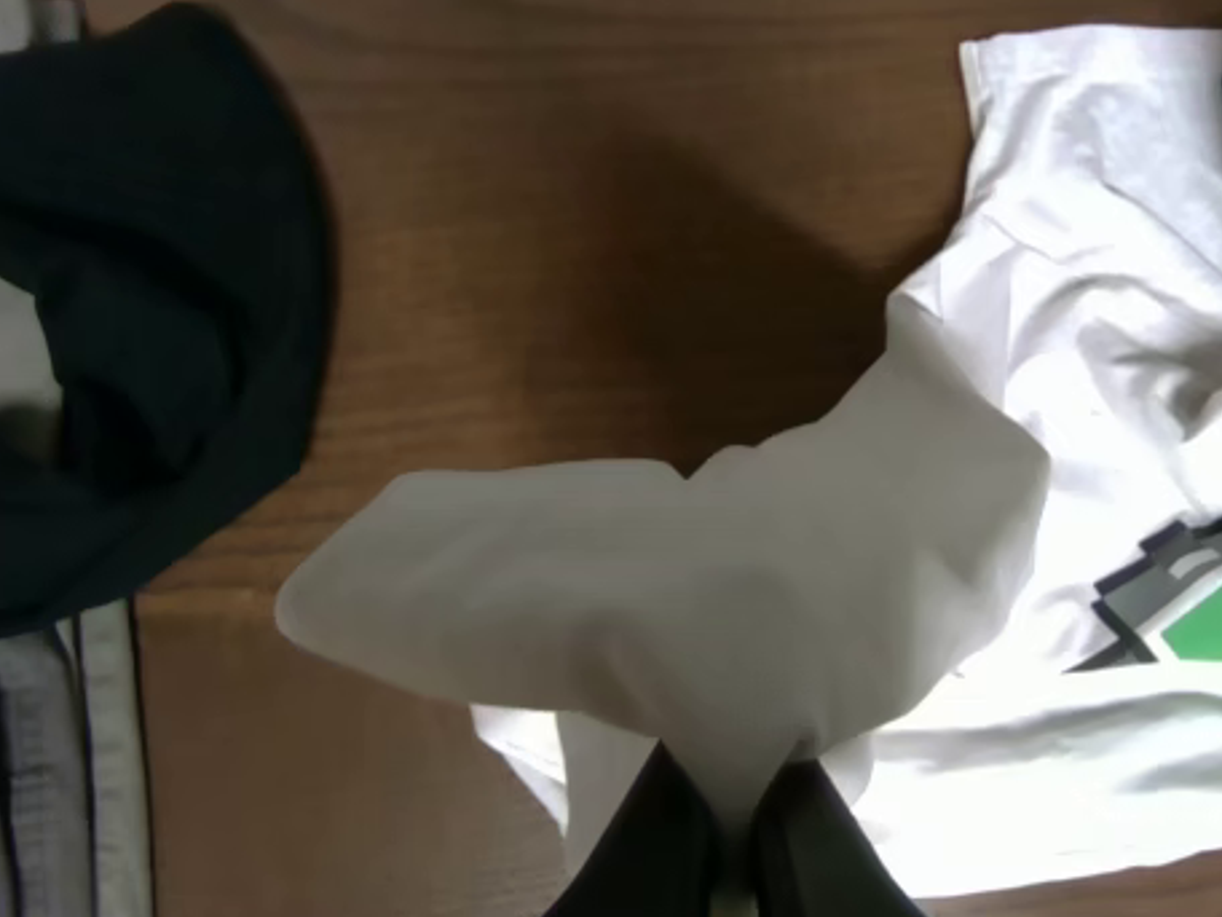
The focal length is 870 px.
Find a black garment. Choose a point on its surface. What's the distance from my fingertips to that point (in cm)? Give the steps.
Where the fingertips would meet: pixel (727, 757), depth: about 9.5 cm
Black garment: pixel (105, 164), depth: about 32.5 cm
Forward = object depth - fingertip depth = 32.5 - 9.5 = 23.0 cm
Right of the fingertips: about -23.7 cm
Down from the fingertips: about -14.1 cm
Straight-line distance = sqrt(forward^2 + right^2 + down^2) = sqrt(23.0^2 + (-23.7)^2 + (-14.1)^2) = 35.9 cm
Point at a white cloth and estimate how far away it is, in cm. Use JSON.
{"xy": [1113, 285], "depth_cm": 36.5}
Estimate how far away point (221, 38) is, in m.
0.346
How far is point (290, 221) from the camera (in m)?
0.334
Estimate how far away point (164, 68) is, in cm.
33.3
